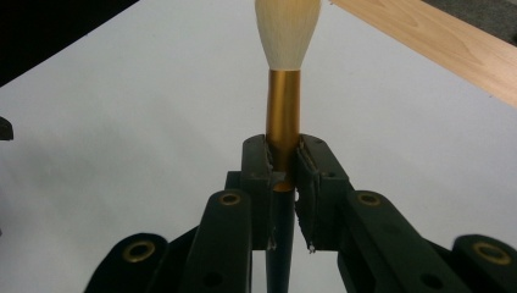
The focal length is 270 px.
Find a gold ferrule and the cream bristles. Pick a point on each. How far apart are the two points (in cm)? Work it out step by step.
Gold ferrule: pixel (283, 120), depth ≈ 9.0 cm
Cream bristles: pixel (288, 31), depth ≈ 8.2 cm
Difference in the image plane ≈ 2.7 cm
Depth difference = 9.0 − 8.2 = 0.8 cm
Total distance = √(difference in the image plane² + depth difference²) = √(2.7² + 0.8²) = 2.8 cm
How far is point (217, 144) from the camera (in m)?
0.264
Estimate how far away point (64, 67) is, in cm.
32.5
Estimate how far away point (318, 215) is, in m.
0.075
